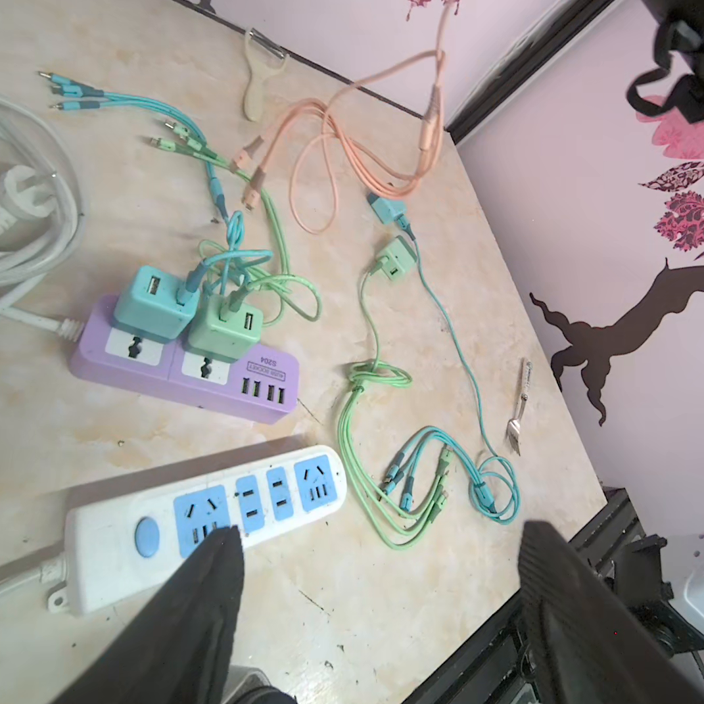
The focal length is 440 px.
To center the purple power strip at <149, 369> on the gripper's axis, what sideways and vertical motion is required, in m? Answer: 0.153 m to the left, 0.086 m down
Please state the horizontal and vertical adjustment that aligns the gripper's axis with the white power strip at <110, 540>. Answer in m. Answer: 0.149 m to the left, 0.137 m down
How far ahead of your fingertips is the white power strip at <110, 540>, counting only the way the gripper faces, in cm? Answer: 10.5 cm
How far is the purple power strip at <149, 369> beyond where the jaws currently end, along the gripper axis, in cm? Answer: 18.8 cm
